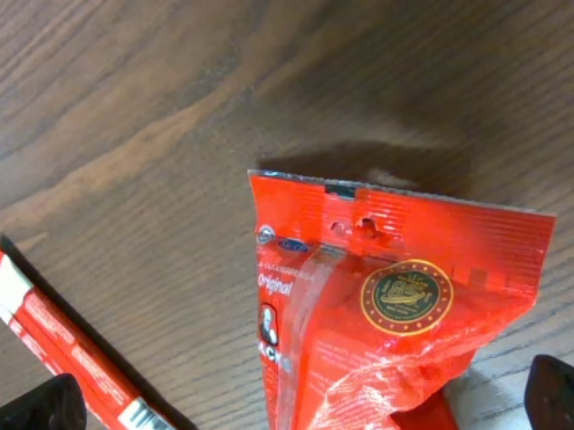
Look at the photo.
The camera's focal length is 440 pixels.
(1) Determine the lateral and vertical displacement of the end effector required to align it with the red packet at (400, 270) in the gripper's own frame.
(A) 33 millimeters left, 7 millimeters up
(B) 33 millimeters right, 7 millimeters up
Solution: B
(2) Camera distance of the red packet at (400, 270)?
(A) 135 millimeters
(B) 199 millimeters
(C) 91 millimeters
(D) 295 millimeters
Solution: A
